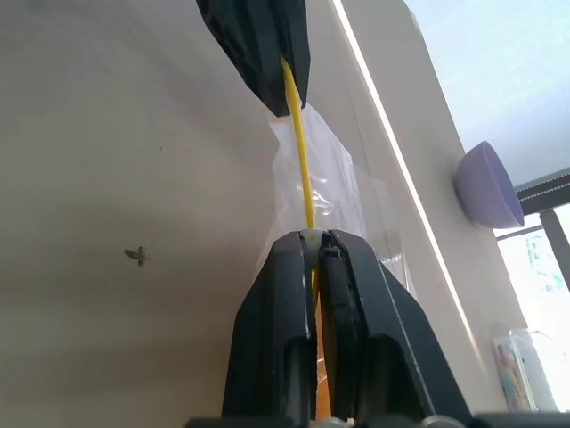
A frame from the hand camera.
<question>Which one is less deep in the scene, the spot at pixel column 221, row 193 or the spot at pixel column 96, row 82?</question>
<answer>Closer: the spot at pixel column 96, row 82</answer>
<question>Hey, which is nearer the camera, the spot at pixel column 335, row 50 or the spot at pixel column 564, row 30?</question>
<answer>The nearer one is the spot at pixel column 335, row 50.</answer>
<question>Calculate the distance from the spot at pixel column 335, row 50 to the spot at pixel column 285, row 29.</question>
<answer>That's roughly 27.9 cm.</answer>
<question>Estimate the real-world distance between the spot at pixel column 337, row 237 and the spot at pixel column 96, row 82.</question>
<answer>Around 12.5 cm, point to point.</answer>
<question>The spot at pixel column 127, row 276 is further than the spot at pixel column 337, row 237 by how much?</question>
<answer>It's 4.0 cm deeper.</answer>
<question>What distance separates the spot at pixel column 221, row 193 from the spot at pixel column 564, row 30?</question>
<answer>Approximately 90.6 cm.</answer>
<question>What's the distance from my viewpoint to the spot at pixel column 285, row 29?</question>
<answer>About 11.4 cm from the camera.</answer>
